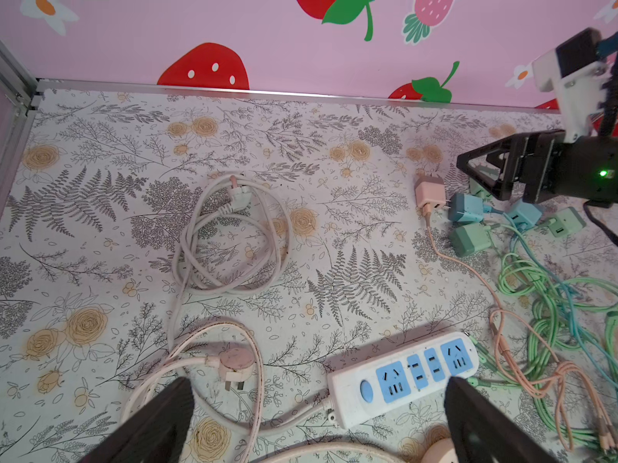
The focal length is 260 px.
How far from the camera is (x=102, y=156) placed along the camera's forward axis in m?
0.392

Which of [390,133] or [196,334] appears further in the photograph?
[390,133]

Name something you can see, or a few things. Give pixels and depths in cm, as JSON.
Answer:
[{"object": "pink round-headed plug", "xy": [233, 361], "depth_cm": 27.4}, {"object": "three-pin plug", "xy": [237, 196], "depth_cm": 36.5}]

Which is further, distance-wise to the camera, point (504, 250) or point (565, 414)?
point (504, 250)

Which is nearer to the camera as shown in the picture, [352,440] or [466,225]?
[352,440]

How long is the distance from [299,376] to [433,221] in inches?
12.04

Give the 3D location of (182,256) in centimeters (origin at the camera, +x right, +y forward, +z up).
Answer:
(-16.3, 34.6, -3.1)

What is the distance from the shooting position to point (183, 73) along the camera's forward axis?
1.555ft

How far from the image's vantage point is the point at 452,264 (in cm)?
39.3

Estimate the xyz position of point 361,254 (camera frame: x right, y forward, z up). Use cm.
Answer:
(7.8, 38.0, -3.4)

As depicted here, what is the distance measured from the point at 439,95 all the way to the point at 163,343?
66.2 cm

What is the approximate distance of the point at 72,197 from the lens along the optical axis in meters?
0.361

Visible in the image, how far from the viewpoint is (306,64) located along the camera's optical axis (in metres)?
0.483

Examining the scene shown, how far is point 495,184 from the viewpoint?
0.291 metres

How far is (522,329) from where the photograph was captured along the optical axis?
0.363m

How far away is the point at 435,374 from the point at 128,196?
17.81 inches

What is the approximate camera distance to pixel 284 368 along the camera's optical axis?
0.305 m

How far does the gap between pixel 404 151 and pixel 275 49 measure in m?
0.279
